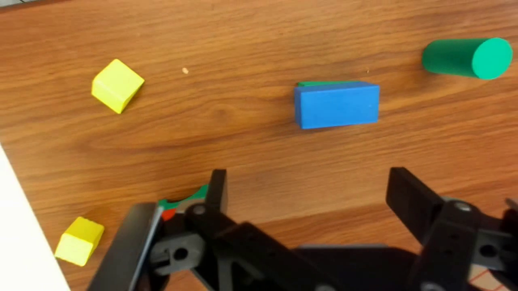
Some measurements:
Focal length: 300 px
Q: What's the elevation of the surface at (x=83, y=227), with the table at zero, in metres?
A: 0.018 m
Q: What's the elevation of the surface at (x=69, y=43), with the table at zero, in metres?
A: 0.000 m
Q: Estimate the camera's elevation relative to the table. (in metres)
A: 0.289 m
